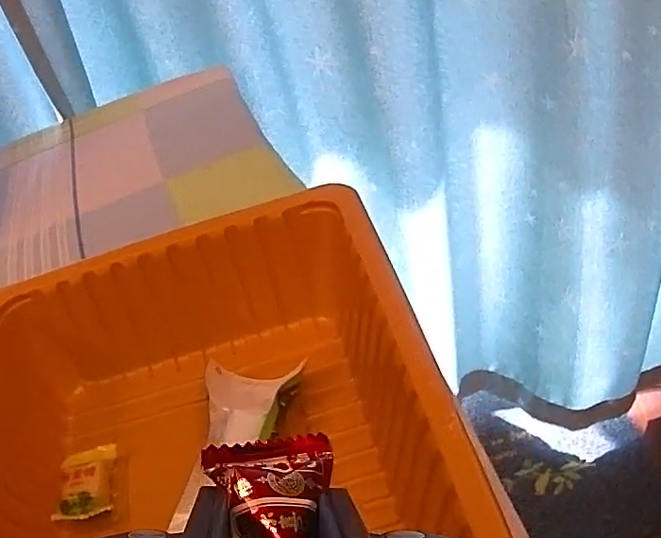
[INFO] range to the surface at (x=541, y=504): 1.079 m.
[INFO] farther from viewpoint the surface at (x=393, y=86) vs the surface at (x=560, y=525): The surface at (x=560, y=525).
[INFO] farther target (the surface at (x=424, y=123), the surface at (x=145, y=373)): The surface at (x=424, y=123).
